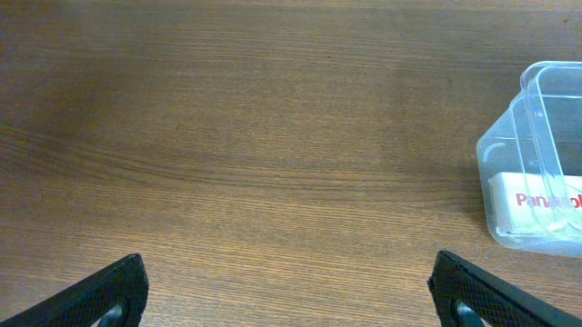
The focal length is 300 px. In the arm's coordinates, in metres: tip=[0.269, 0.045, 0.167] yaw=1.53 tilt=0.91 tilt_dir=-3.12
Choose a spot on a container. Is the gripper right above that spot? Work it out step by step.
Container: at (518, 190)
Spot straight below the gripper: (304, 292)
Gap right in the image ≈ 0.187 m
Gap up in the image ≈ 0.081 m
Image right, in the arm's axes = (cos(yaw), sin(yaw)) = (cos(1.53), sin(1.53)) = (0.041, 0.999)
Image up, in the arm's axes = (-sin(yaw), cos(yaw)) = (-0.999, 0.041)
Move = gap right × image right + gap up × image up = 0.187 × (0.041, 0.999) + 0.081 × (-0.999, 0.041) = (-0.073, 0.190) m
New position = tip + move = (0.269, 0.045) + (-0.073, 0.190) = (0.196, 0.235) m
Length of the move = √((-0.073)² + 0.190²) = 0.204 m
Lined up (within 0.02 m)? 0.204 ≥ 0.02, so no
